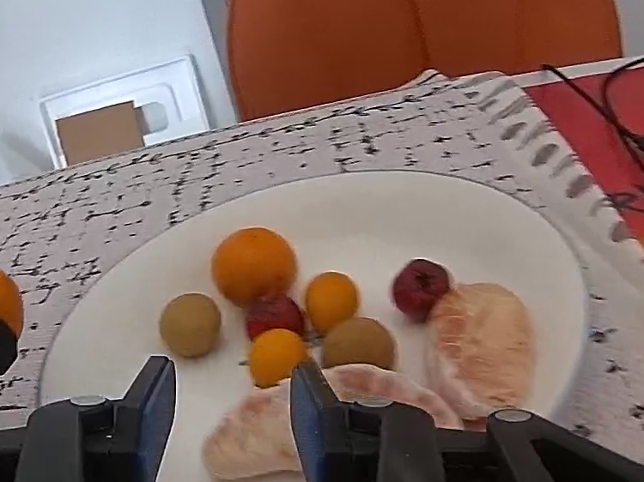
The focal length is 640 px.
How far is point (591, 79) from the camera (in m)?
0.432
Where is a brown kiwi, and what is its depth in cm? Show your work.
Pixel: (188, 325)
Endpoints: (190, 293), (190, 359)
Size in pixels = 359 - 293 = 66 px
Actual size ≈ 2.8 cm
Distance from the camera = focal length · actual size / size in pixels = 640 · 2.8 / 66 = 27.2 cm
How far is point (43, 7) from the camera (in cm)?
167.4
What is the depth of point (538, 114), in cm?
36.7
